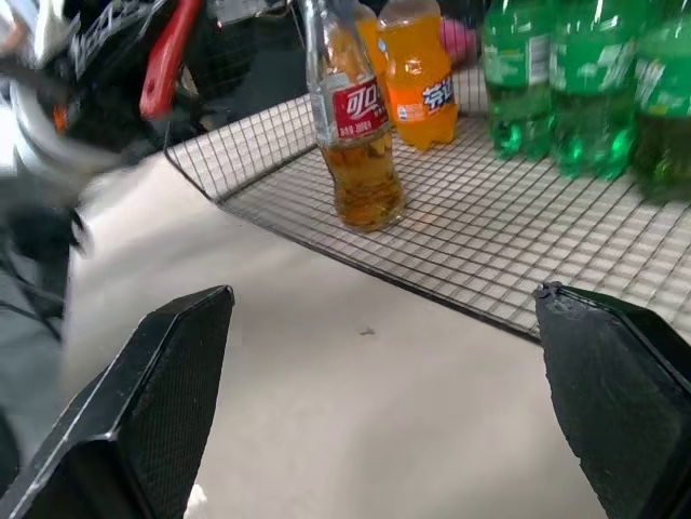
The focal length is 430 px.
### Compute the norm of the vector from the point at (488, 26) to the point at (596, 54). Report lengths in cm.
Close to 8.8 cm.

### Measure the straight-line distance from the point at (393, 62) to the point at (499, 84). Report lengths in cm.
Looks like 10.7 cm.

### From the camera's point of view, which is nearer: the point at (393, 62) or the point at (499, 84)?
It looks like the point at (499, 84) is nearer.

### Find the distance between the point at (439, 45) and the point at (404, 343). Report lengths in cm.
Around 27.6 cm, point to point.

